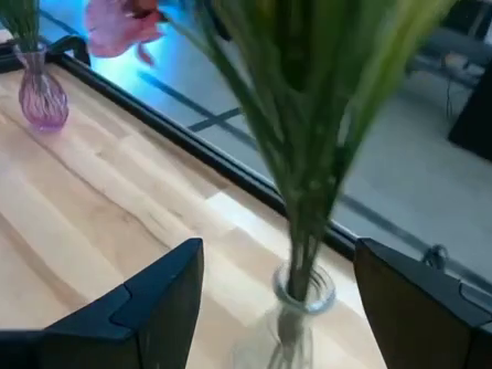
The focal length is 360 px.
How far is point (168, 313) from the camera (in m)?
0.070
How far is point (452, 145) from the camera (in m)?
2.391
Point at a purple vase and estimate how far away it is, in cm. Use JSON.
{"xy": [41, 93], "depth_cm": 46.2}
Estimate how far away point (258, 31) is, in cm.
10.0
